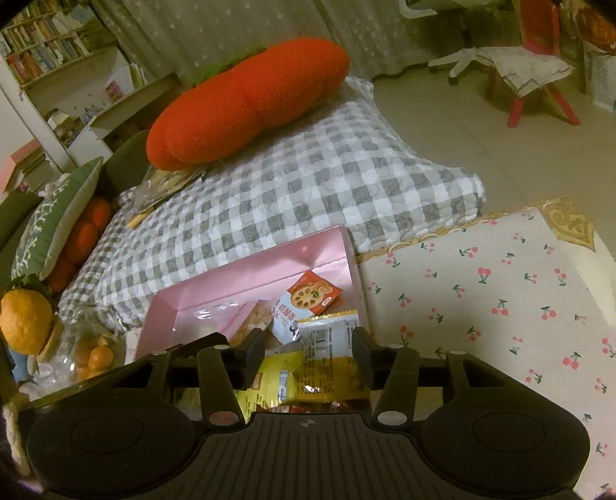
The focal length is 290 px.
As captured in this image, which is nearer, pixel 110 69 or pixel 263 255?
pixel 263 255

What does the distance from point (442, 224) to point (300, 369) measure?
0.634 ft

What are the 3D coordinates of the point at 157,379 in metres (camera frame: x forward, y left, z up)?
(0.068, 0.042, -0.032)

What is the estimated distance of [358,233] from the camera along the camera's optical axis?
0.277 meters

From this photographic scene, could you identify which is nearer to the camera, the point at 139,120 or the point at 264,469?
the point at 264,469

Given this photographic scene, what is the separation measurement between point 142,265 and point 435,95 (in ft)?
4.740

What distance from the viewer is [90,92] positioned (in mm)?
1216

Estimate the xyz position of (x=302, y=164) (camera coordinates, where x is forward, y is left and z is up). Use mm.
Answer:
(308, 7, 113)

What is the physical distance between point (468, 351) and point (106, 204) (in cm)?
87.0

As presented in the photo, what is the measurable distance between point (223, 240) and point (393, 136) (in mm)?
243

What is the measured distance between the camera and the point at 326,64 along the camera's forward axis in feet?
1.086

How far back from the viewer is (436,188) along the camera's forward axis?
0.252 metres

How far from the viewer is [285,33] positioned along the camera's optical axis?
1293mm

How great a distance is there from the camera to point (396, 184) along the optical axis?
0.856ft

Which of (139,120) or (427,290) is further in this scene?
(139,120)

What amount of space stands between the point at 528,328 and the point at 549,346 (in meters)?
0.023

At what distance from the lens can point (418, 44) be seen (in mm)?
1294

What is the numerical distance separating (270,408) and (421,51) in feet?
6.524

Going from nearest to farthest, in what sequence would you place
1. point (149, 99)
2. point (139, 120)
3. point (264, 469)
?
point (264, 469) < point (149, 99) < point (139, 120)

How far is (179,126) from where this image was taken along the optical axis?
32.7cm

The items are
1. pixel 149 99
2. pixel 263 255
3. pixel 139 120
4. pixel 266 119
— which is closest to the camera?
pixel 263 255

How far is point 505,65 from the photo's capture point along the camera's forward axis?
60.8cm

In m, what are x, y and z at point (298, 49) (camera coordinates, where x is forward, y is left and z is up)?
(0.321, 0.015, 0.304)
